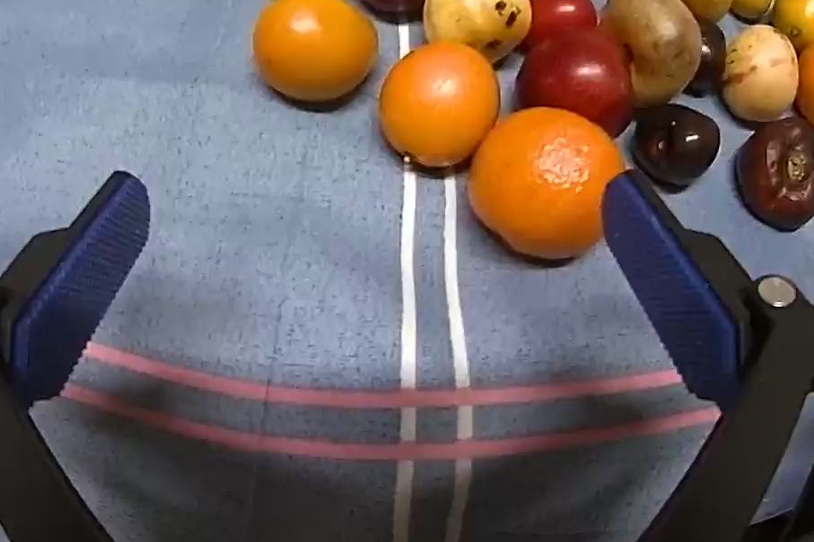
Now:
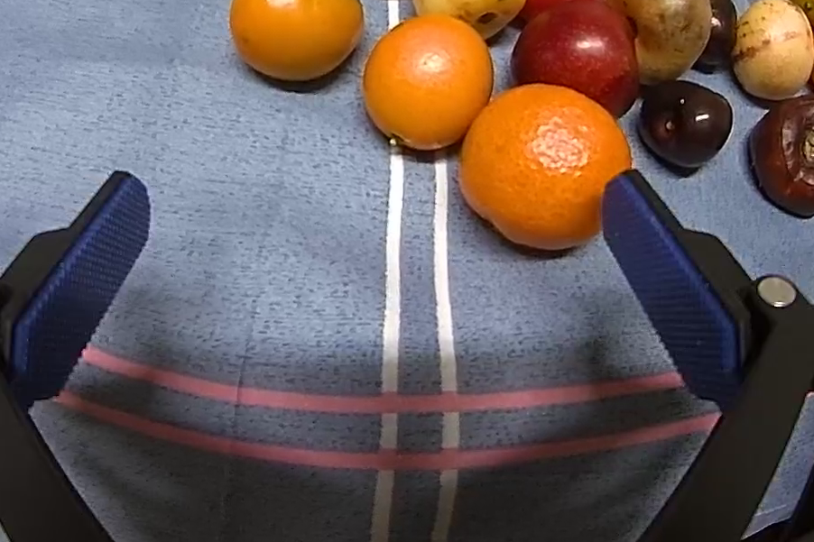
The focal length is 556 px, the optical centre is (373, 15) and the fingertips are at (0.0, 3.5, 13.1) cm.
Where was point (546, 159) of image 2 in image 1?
[550, 175]
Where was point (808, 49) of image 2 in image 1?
[792, 74]
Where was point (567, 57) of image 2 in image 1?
[568, 82]
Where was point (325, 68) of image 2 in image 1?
[342, 89]
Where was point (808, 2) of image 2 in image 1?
[794, 29]
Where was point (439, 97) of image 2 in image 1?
[451, 118]
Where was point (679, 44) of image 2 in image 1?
[672, 70]
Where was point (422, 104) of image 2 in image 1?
[435, 124]
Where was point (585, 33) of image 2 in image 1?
[584, 60]
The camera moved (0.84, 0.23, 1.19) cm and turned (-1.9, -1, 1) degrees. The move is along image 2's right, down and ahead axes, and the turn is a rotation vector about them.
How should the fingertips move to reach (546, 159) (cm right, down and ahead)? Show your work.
Same point in image 1: (550, 175)
Lens distortion: too large to triangulate
Depth by eye: about 12.2 cm
Right of the camera: about 4.0 cm
Down from the camera: about 3.4 cm
From the fingertips = (right, down, depth) - fingertips = (4.0, 3.4, 12.2) - (0.0, 3.5, 13.1) = (4.0, -0.1, -0.9) cm
Between the fingers? maybe
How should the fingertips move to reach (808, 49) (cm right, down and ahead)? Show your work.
Same point in image 1: (792, 74)
Lens distortion: too large to triangulate
Depth by eye: about 16.1 cm
Right of the camera: about 16.3 cm
Down from the camera: about 1.3 cm
From the fingertips = (right, down, depth) - fingertips = (16.3, 1.3, 16.1) - (0.0, 3.5, 13.1) = (16.3, -2.2, 3.0) cm
Between the fingers? no
